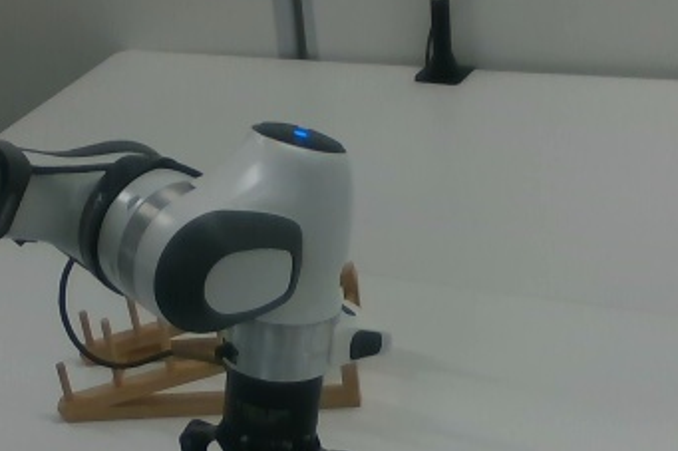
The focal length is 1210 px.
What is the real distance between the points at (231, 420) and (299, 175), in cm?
20.8
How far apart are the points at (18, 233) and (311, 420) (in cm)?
26.1
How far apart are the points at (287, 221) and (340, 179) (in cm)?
5.2
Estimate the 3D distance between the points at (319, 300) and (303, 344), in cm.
3.4
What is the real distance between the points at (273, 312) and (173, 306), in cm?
9.5
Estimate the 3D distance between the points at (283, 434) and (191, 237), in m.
0.20
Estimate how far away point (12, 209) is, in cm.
80.5
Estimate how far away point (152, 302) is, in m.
0.79
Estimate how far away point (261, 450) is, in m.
0.94
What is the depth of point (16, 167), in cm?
79.6
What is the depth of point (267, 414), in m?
0.90
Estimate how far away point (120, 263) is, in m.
0.81
